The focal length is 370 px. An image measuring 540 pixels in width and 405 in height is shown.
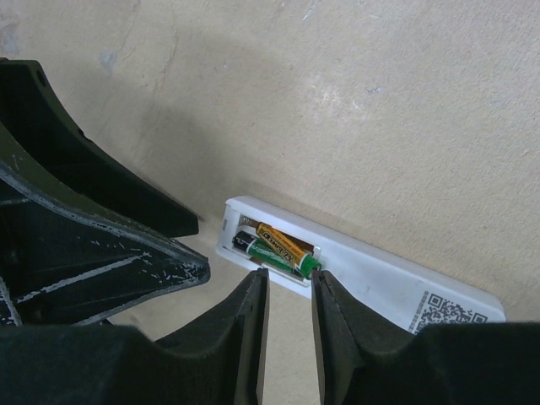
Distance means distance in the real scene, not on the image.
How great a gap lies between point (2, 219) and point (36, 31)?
0.220 meters

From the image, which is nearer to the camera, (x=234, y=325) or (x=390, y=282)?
(x=234, y=325)

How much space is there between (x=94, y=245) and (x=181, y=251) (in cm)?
3.6

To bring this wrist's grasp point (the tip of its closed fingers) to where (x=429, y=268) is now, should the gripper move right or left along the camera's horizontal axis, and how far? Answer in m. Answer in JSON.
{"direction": "right", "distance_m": 0.072}

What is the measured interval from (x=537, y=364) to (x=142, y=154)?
25.8 centimetres

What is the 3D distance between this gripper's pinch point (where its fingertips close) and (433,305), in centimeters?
7.0

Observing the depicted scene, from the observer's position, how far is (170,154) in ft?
0.811

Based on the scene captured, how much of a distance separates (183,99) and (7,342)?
220mm

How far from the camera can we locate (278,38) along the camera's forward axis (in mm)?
204

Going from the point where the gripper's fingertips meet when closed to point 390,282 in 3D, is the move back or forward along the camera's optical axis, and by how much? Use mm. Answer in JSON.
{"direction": "forward", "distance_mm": 22}

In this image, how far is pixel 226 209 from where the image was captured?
0.211 metres

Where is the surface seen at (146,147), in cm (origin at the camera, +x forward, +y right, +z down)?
(25.6, -8.4, -3.8)

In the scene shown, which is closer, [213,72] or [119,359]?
[119,359]

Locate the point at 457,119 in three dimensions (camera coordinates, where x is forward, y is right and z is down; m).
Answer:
(0.168, 0.089, -0.039)

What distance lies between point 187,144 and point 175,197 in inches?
1.44

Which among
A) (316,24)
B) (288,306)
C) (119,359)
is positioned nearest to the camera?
(119,359)

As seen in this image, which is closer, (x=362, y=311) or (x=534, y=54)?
(x=362, y=311)

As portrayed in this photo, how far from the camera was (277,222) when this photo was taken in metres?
0.194

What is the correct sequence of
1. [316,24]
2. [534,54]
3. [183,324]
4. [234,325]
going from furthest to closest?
[183,324], [316,24], [534,54], [234,325]

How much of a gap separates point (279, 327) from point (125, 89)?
19.1cm

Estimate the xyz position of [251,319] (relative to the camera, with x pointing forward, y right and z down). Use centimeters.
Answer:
(9.7, -0.5, 3.1)

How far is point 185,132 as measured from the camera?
0.240 m

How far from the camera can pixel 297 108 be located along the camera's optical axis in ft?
0.668

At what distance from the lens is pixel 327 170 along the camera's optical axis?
200 millimetres

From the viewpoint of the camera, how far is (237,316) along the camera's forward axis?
0.093 m

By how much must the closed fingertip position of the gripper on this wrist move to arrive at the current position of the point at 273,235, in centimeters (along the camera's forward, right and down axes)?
(4.8, -0.6, -1.1)

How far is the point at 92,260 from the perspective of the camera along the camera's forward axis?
15.8 centimetres
